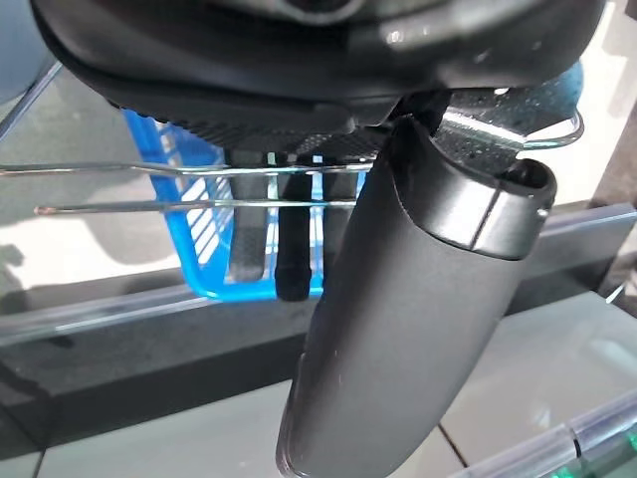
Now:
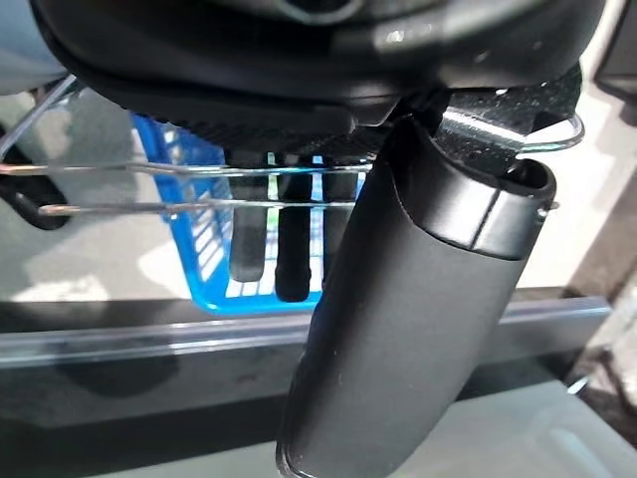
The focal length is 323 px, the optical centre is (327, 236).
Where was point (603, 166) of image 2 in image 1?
[617, 71]
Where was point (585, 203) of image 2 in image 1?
[602, 112]
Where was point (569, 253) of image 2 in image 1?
[592, 166]
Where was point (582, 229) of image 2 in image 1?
[602, 140]
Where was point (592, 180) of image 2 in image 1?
[607, 87]
